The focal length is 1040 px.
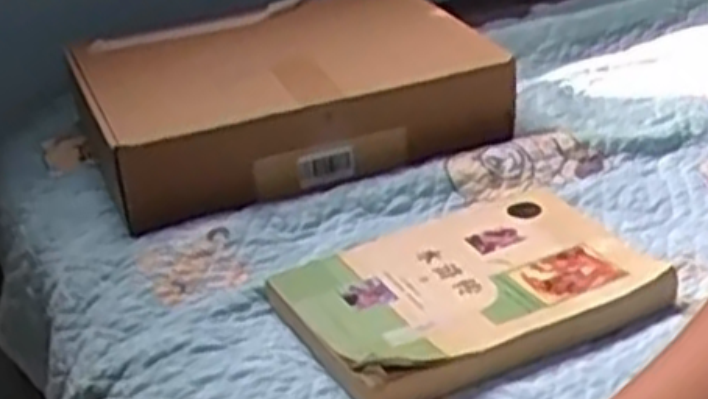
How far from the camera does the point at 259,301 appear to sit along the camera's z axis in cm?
74.8

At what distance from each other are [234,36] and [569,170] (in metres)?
0.352

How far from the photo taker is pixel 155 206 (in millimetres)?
826

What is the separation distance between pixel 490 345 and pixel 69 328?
0.319 meters

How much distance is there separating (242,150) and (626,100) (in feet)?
1.306

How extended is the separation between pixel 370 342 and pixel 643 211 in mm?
291

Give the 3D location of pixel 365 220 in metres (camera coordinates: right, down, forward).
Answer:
(0.010, 0.017, 0.846)

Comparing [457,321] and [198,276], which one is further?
[198,276]

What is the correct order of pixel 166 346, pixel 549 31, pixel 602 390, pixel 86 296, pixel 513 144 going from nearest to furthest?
pixel 602 390 < pixel 166 346 < pixel 86 296 < pixel 513 144 < pixel 549 31

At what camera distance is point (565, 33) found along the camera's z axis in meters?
1.133

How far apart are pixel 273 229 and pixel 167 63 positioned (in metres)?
0.228

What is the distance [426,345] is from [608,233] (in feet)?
0.777

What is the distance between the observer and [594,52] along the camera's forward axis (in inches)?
44.49

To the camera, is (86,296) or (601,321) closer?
(601,321)

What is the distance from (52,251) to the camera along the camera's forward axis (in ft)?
2.782

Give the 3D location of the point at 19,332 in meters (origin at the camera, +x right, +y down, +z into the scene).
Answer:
(-0.290, 0.116, 0.899)

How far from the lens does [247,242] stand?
0.816 m

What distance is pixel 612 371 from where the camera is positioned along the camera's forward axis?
0.651 meters

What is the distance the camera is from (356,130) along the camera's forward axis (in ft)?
2.922

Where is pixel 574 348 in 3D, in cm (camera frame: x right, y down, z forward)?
(14.3, 9.7, 67.1)

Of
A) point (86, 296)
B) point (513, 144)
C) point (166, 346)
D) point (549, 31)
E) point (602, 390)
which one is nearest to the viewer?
point (602, 390)

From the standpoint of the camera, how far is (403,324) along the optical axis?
68.0 cm

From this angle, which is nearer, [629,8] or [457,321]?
[457,321]
